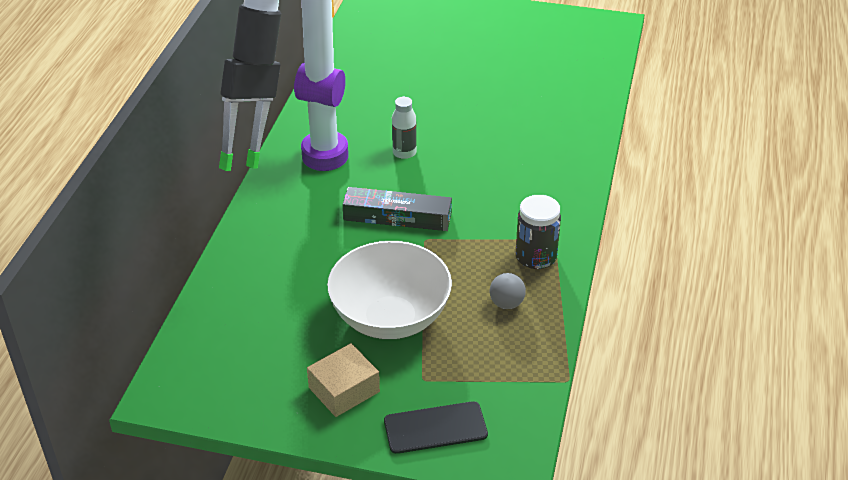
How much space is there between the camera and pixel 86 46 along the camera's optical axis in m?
3.91

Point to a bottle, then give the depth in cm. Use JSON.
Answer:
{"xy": [404, 129], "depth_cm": 213.8}

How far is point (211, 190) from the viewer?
89.96 inches

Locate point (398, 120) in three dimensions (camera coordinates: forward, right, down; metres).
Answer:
(2.130, -0.045, -0.212)

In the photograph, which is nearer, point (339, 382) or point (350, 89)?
point (339, 382)

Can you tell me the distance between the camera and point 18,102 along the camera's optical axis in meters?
3.68

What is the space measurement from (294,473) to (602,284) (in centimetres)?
95.3

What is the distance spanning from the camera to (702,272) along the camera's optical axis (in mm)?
3116

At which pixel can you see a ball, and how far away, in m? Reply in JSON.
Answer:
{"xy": [507, 291], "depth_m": 1.860}

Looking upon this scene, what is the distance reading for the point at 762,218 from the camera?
3.27 meters

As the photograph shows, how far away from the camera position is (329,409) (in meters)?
1.75

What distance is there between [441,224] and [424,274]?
0.15 metres

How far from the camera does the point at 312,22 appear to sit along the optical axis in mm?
1973

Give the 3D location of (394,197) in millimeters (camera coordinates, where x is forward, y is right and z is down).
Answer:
(2044, -50, -73)

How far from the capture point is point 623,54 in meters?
2.43

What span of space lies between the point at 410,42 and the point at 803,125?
5.296 ft

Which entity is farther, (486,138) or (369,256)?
(486,138)

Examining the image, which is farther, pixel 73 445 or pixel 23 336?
pixel 73 445

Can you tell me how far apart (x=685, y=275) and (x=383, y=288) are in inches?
55.13
